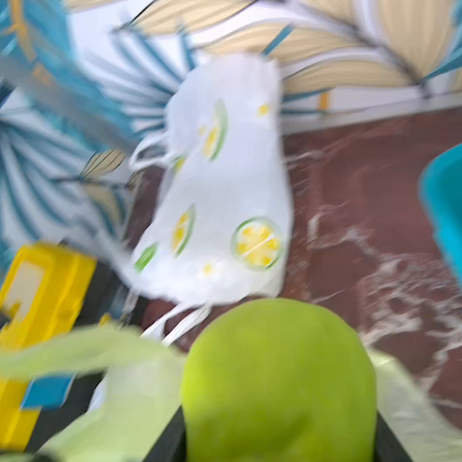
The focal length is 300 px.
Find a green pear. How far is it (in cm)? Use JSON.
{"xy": [279, 386], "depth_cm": 7.4}
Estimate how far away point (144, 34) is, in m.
0.433
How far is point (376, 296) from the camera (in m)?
0.372
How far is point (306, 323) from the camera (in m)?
0.084
